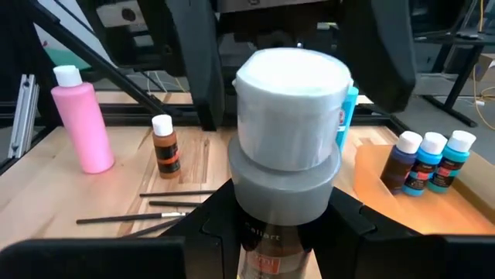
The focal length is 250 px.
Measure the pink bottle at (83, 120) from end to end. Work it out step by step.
True span ~ 16.5 cm
Opposite edges: (63, 65), (102, 171)
Span in the image = sqrt((102 - 63)**2 + (171 - 65)**2) = 113 px
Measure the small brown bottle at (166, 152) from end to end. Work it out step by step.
True span ~ 10.2 cm
Opposite edges: (160, 114), (171, 177)
Span in the image = sqrt((171 - 160)**2 + (177 - 114)**2) = 64 px
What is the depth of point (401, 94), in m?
0.062
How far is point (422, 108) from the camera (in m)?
2.814
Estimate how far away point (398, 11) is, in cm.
7.1
